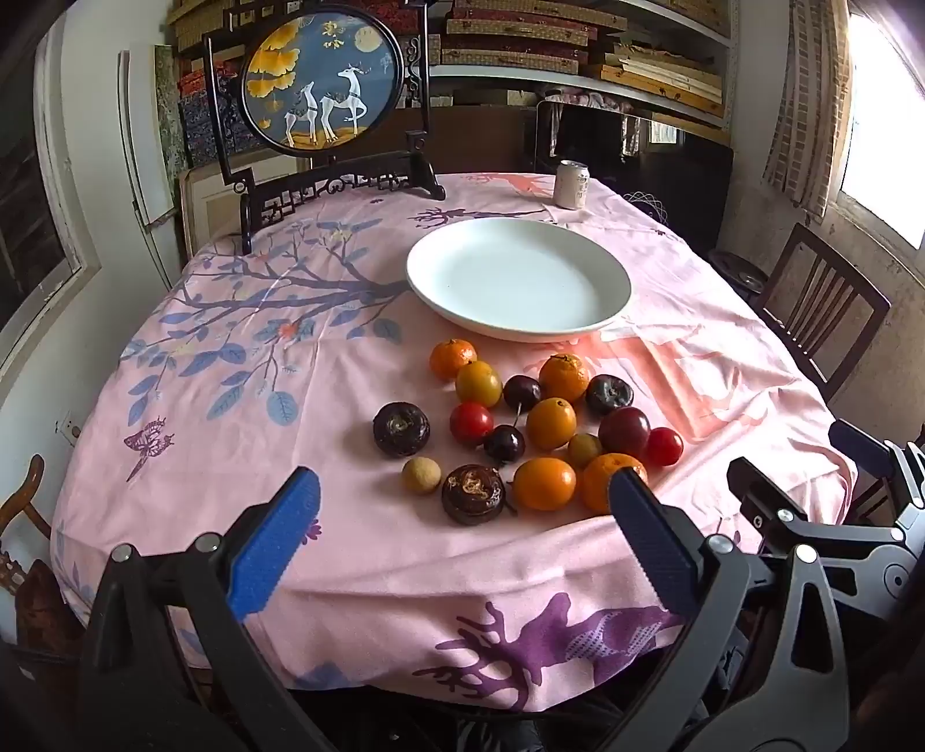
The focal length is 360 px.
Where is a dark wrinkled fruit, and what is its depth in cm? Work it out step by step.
Position in the image: (399, 427)
Endpoints: (373, 429), (429, 429)
Apparent span = 429 − 373 = 56 px
True span ≈ 4.0 cm
Depth = focal length × true span ÷ apparent span = 360 × 4.0 ÷ 56 = 25.7 cm
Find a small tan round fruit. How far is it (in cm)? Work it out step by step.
Position in the image: (422, 474)
Endpoints: (402, 476), (441, 476)
Apparent span = 441 − 402 = 39 px
True span ≈ 2.5 cm
Depth = focal length × true span ÷ apparent span = 360 × 2.5 ÷ 39 = 23.1 cm
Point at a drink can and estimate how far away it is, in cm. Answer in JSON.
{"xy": [573, 176], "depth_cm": 56.9}
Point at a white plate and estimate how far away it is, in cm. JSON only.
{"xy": [518, 280], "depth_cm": 40.3}
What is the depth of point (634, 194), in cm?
121.4
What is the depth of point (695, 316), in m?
0.37
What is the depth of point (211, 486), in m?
0.21
